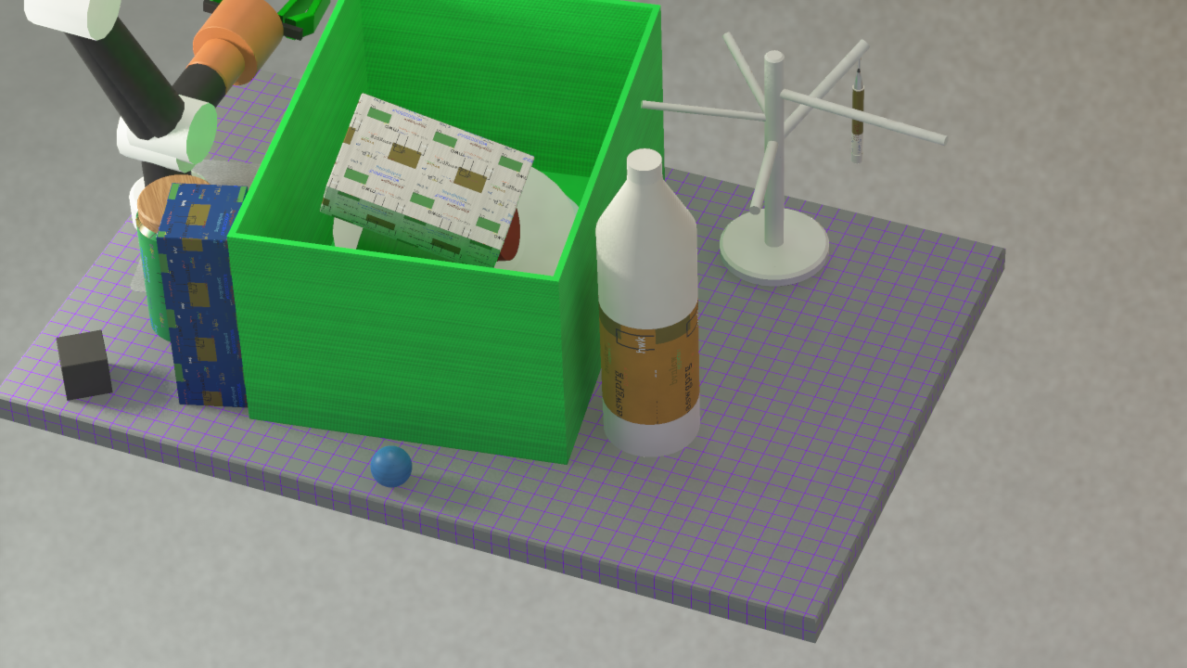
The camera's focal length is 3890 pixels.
What is the direct line distance between the cube located at (84,365) and the point at (608,65), in m? Number only. 0.57
How far do you reckon the ball located at (391,466) is from the bottle located at (648,314), in m? Number only. 0.27
what is distance of the ball located at (391,466) to the camera
Report lengths in m. Number only. 3.46
i need the depth for the bottle located at (648,314)
Report lengths in m. Number only. 3.39
What's the distance from my viewpoint to the point at (608,65), in m? Number only. 3.69
